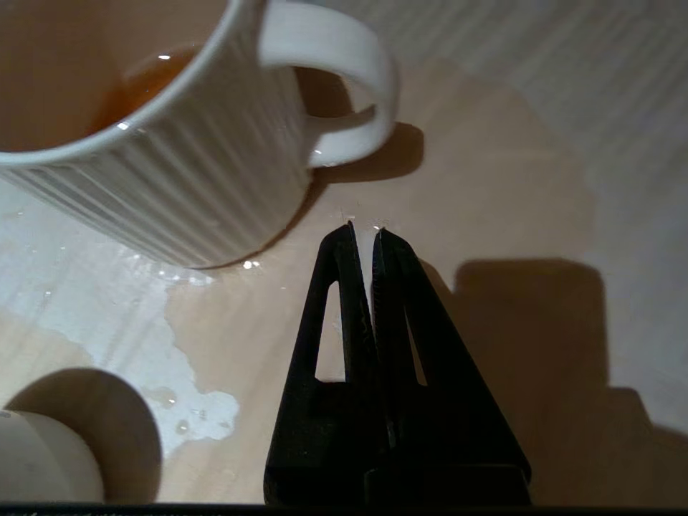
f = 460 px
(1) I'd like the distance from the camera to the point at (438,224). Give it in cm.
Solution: about 17.8 cm
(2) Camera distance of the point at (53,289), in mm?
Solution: about 187 mm
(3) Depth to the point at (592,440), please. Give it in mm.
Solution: about 152 mm
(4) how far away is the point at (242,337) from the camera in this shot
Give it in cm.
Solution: about 17.4 cm
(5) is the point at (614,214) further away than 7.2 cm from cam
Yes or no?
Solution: yes
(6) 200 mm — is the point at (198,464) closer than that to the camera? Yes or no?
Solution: yes
